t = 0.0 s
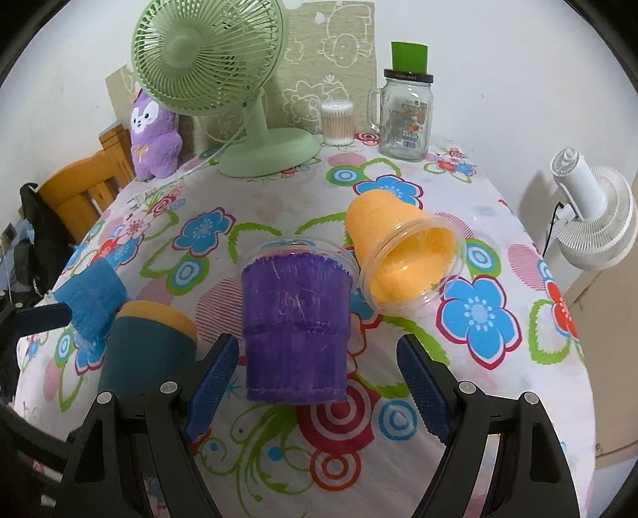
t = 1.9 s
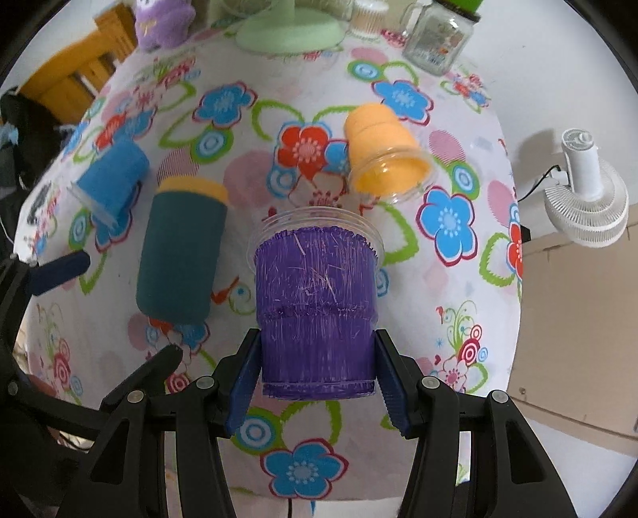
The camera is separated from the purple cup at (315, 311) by 4 inches.
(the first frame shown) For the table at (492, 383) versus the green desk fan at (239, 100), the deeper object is the green desk fan.
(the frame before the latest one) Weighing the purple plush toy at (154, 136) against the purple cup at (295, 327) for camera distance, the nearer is the purple cup.
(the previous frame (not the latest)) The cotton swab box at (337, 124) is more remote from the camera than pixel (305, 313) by 9 inches.
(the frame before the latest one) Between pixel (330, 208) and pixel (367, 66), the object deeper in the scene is pixel (367, 66).
